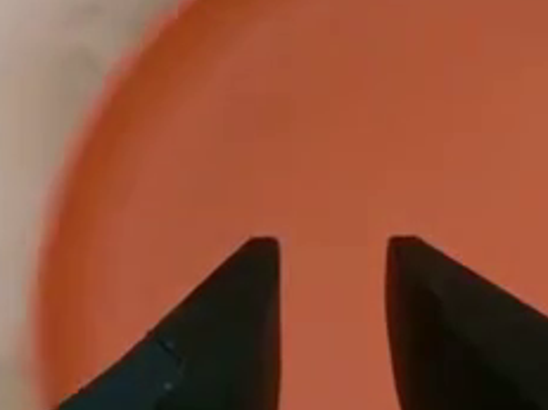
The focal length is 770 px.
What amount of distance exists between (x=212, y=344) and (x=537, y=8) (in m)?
0.14

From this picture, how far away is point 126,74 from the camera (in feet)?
0.55

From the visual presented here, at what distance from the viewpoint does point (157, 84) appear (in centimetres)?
17.2

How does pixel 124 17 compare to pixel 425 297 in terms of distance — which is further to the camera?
pixel 124 17

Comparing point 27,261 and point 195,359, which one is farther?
point 27,261

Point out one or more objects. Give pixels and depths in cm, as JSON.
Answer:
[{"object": "brown-orange plate", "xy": [492, 143], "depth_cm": 19.3}]

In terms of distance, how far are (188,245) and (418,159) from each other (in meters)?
0.06

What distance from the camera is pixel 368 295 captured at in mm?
198

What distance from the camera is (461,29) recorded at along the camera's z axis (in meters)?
0.18

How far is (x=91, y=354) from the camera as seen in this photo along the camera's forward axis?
186mm

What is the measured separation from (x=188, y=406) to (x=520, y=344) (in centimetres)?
3.3

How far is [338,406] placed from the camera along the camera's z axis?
0.20m

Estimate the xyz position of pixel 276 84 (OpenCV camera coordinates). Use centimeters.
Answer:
(0.0, -2.8, 17.8)

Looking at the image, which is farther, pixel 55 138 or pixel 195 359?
pixel 55 138

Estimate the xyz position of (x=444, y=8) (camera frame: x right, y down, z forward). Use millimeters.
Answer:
(40, -46, 177)

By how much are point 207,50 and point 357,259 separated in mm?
65

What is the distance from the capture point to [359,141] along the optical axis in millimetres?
186

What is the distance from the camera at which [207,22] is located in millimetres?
169
